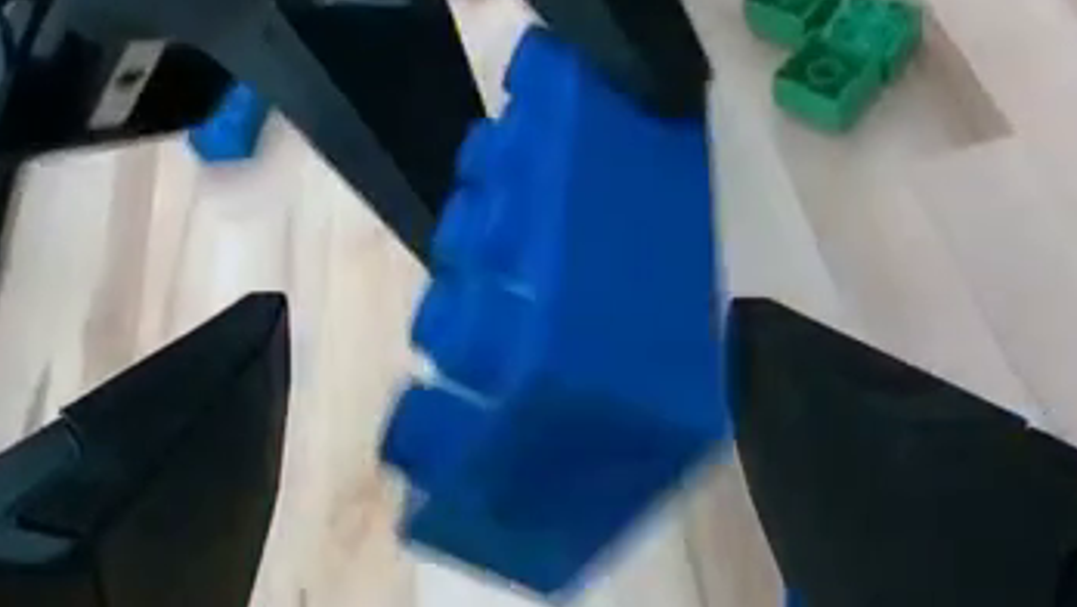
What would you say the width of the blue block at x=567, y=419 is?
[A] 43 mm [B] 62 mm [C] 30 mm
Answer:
C
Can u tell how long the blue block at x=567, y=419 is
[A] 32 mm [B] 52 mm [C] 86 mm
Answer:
B
